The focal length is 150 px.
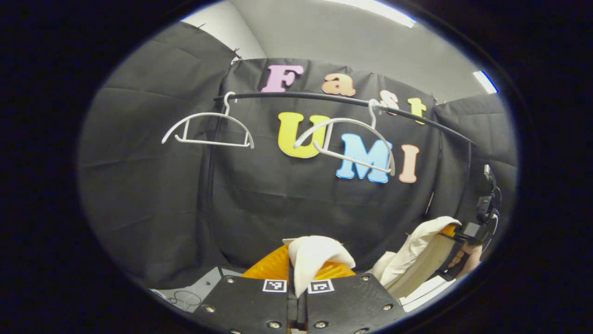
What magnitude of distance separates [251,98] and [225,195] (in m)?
0.813

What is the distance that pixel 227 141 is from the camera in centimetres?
94.3

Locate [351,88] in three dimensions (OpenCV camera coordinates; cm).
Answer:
(42.4, -70.5, 90.8)

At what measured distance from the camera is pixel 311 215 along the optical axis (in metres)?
0.901

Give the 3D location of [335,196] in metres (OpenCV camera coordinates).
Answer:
(0.248, 0.186, 0.892)

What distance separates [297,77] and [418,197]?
143.3cm

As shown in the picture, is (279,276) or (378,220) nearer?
(279,276)

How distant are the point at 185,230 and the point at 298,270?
1.107 metres

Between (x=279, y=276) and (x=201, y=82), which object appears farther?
(x=201, y=82)

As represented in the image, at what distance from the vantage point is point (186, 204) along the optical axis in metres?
0.790

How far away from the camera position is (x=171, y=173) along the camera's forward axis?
669 millimetres

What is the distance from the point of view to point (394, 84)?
34.51 inches

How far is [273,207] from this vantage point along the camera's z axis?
3.011 ft

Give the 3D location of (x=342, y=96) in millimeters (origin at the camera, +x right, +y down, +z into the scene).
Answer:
(339, -617, 928)

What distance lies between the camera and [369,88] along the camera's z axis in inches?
35.36

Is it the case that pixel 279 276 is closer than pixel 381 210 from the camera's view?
Yes

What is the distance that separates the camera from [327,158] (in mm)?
902

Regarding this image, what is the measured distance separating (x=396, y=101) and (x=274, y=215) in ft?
4.529

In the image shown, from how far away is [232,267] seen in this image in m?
0.996

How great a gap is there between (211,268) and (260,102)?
1.666 metres

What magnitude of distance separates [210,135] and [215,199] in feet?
1.760
